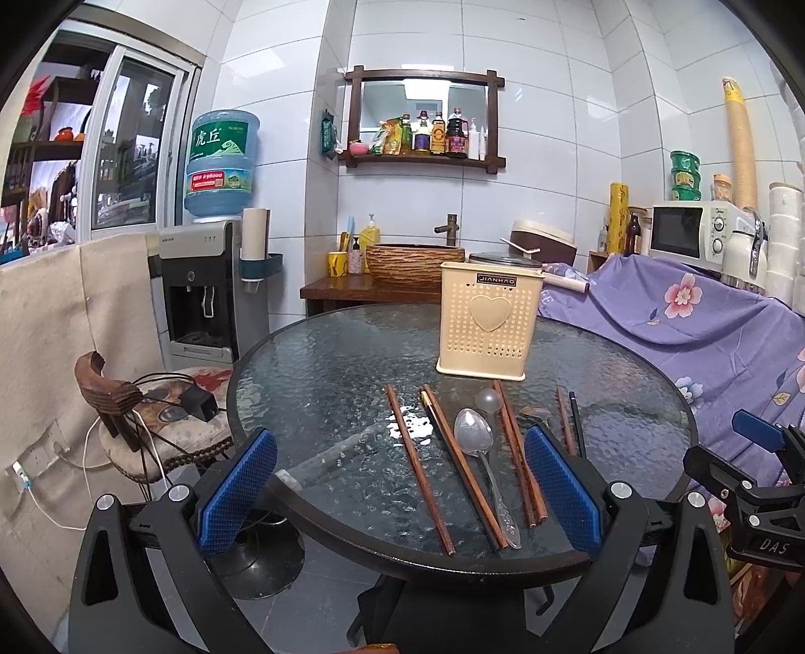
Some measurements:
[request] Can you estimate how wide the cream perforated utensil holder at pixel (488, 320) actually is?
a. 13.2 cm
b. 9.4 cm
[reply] a.
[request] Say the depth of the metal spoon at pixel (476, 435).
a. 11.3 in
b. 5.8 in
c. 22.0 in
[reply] a.
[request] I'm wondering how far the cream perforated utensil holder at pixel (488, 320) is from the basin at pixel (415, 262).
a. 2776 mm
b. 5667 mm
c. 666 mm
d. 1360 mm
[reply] c.
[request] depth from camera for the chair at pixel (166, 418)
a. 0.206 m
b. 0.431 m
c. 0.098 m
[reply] b.
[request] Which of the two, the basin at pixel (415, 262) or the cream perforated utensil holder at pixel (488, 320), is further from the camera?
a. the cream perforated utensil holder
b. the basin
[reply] b.
